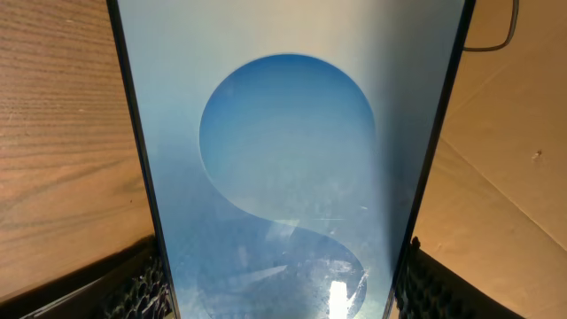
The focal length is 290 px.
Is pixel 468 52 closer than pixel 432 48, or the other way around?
pixel 432 48

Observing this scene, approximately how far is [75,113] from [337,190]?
172mm

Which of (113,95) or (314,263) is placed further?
(113,95)

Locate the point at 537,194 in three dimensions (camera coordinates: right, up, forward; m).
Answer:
(0.625, -0.085, 0.706)

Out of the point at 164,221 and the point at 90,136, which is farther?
the point at 90,136

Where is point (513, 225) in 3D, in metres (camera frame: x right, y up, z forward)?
(0.592, -0.170, 0.739)

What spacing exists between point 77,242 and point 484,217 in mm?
890

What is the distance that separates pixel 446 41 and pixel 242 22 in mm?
46

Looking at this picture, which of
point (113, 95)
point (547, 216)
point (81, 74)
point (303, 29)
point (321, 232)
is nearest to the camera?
point (303, 29)

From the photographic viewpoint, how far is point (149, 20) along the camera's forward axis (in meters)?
0.060

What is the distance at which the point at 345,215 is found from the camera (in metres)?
0.084

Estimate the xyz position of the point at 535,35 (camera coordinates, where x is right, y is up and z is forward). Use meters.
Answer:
(0.564, 0.280, 0.642)

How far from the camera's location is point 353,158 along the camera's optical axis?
7.6cm

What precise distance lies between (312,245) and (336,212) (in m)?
0.014

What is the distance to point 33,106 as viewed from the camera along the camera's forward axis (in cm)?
15.0

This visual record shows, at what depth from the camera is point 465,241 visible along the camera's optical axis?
31.31 inches

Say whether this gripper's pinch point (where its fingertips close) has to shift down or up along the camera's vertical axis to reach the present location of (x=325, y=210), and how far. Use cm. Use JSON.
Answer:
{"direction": "up", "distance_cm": 1.9}

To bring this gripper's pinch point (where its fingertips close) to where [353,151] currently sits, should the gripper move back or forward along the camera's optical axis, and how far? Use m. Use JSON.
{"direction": "back", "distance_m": 0.020}

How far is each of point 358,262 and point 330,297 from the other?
0.017 m

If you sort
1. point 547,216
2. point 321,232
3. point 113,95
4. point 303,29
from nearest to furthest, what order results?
point 303,29, point 321,232, point 113,95, point 547,216

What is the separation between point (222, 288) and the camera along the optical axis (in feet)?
0.304

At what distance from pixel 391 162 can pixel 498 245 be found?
2.952 ft

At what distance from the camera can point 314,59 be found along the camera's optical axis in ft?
0.217

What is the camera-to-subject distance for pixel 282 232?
0.086 m

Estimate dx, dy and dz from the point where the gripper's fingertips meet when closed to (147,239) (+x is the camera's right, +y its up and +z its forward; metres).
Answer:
(-0.204, -0.085, 0.331)

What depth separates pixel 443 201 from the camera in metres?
0.811

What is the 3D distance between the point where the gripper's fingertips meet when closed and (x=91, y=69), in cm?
14.8
